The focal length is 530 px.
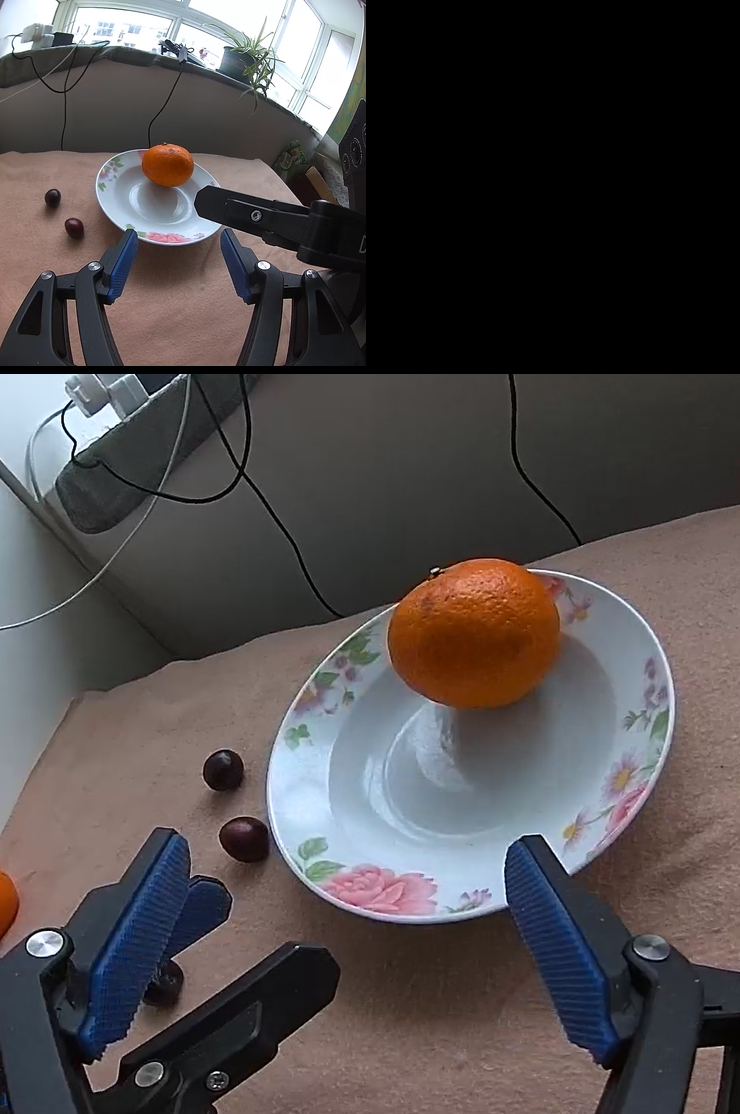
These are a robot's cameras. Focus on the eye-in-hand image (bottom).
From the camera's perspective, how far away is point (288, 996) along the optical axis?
0.345 feet

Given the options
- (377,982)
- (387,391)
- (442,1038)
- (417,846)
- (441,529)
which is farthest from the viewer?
(441,529)

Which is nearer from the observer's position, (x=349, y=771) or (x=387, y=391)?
(x=349, y=771)

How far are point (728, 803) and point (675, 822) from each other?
2.3 cm

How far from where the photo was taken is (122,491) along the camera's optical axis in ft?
1.44

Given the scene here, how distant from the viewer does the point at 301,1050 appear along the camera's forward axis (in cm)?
18.8

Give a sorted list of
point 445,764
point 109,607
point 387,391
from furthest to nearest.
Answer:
point 109,607
point 387,391
point 445,764

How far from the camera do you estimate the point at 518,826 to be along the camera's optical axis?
0.20 metres

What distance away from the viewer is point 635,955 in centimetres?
7.0

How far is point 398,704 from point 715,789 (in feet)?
0.51

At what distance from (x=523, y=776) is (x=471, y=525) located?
0.923 ft

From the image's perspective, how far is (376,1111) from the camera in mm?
158

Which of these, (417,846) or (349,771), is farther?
(349,771)

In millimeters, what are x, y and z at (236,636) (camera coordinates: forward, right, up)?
(588, -155, 125)

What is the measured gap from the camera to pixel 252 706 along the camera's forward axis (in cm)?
33.9

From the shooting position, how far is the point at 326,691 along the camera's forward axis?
268 mm

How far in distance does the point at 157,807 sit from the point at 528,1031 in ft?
0.89

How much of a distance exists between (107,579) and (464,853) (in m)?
0.55

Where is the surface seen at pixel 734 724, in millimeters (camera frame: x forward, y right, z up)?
(176, 149, 5)

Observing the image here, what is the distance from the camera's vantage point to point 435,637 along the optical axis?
0.20 meters

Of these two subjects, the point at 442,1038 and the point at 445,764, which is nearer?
the point at 442,1038

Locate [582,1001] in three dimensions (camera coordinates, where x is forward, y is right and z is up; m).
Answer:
(0.070, 0.033, -0.040)

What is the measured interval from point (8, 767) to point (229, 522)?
33.1 cm
